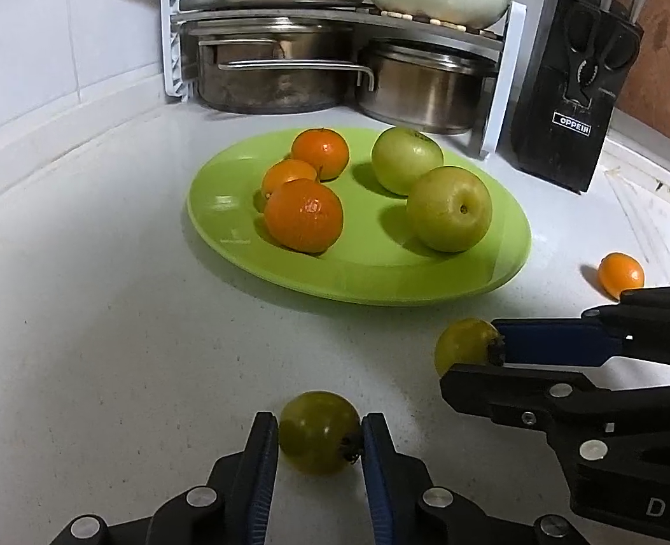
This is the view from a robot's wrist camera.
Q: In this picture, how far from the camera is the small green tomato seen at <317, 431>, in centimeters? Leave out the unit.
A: 11.0
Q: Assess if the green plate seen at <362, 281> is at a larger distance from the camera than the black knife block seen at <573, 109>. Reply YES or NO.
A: NO
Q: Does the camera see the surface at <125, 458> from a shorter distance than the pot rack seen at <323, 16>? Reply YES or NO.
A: YES
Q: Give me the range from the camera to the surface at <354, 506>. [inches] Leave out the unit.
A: 4.5
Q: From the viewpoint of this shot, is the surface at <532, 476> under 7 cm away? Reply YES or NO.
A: NO
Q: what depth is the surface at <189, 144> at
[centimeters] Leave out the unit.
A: 34.3
